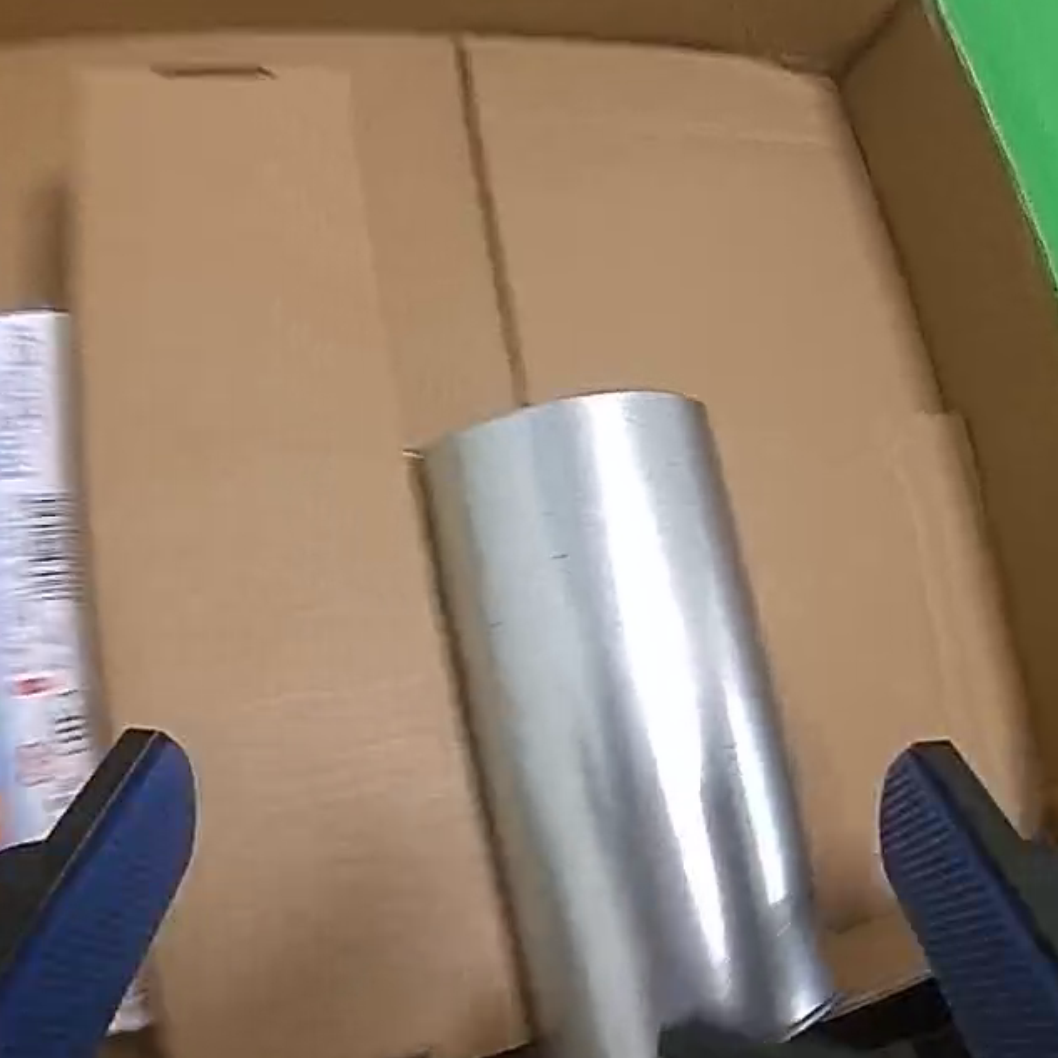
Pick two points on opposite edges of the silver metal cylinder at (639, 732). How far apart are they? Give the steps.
True size ≈ 6.9 cm
Opposite edges: (477, 768), (773, 703)
Size in the image = √((773 − 477)² + (768 − 703)²) = 303 px
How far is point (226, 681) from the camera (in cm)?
21.6
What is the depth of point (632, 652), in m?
0.220
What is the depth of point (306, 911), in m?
0.202
